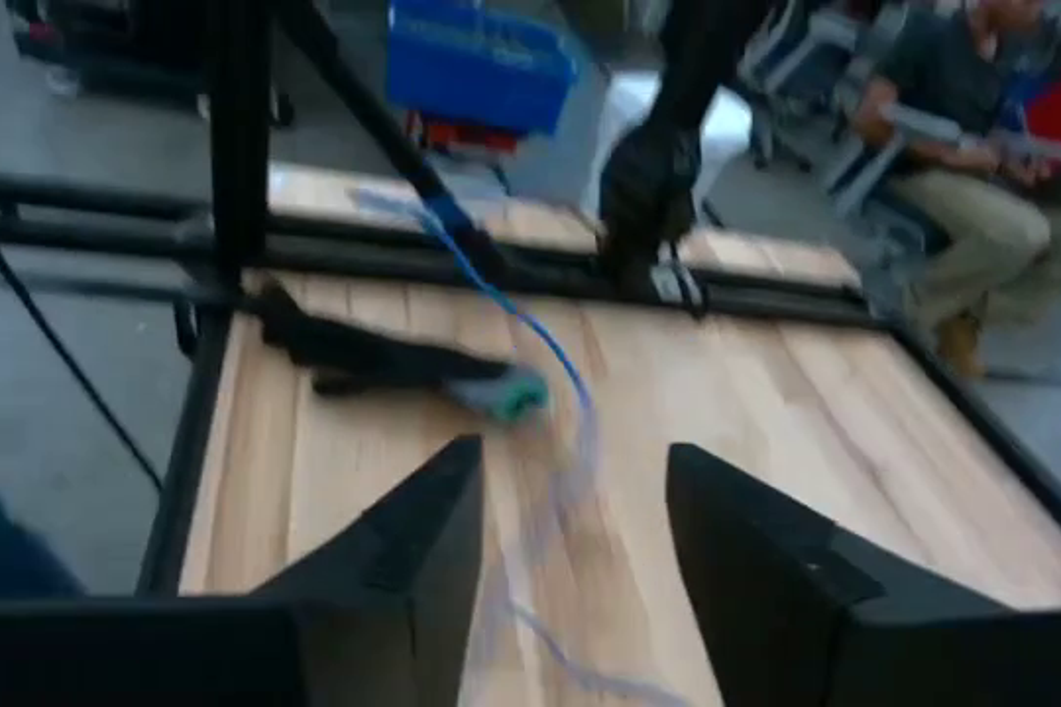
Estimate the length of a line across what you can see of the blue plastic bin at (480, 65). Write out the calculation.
Actual span ≈ 52.0 cm
Edges: (389, 46), (569, 86)
Span in pixels = √((569 − 389)² + (86 − 46)²) = 184 px
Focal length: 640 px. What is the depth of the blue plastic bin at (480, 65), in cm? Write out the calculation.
Depth = focal length × actual span / span in pixels = 640 × 52.0 / 184 = 180.9 cm
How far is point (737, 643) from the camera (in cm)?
7.9
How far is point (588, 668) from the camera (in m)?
0.365
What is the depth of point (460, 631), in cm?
8.5
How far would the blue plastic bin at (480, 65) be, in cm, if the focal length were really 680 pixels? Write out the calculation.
Depth = focal length × actual span / span in pixels = 680 × 52.0 / 184 = 192.2 cm
